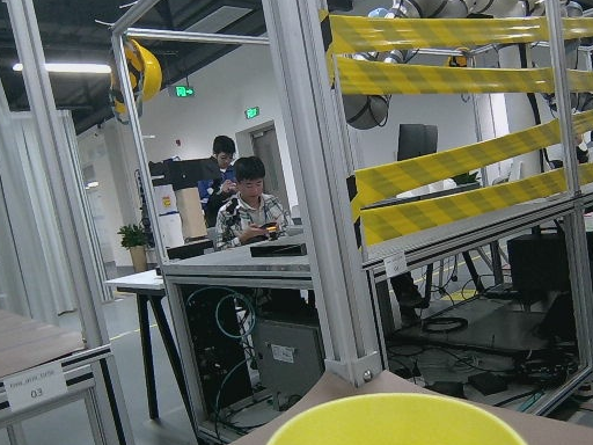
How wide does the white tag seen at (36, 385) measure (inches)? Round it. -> 2
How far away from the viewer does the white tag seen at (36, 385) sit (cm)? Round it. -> 83
